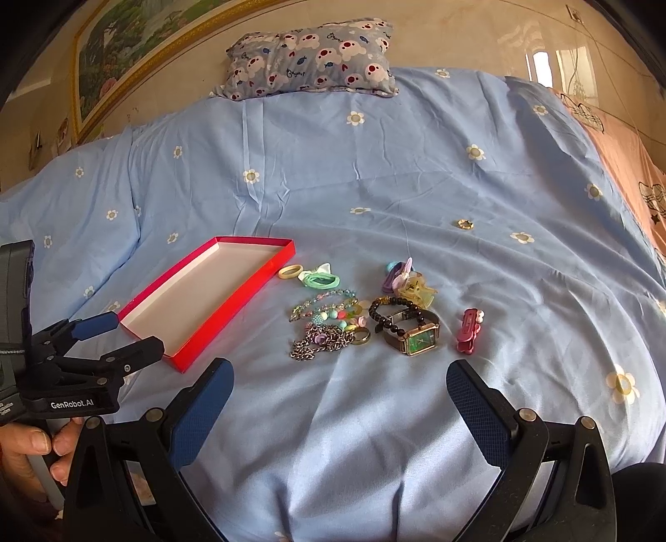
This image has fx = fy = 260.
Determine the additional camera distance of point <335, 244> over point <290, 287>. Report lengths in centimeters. 7.3 cm.
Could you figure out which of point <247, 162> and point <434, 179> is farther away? Point <247, 162>.
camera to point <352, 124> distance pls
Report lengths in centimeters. 58.6 cm.
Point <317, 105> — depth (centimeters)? 58.2 cm.
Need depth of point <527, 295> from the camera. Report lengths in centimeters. 24.3 cm.
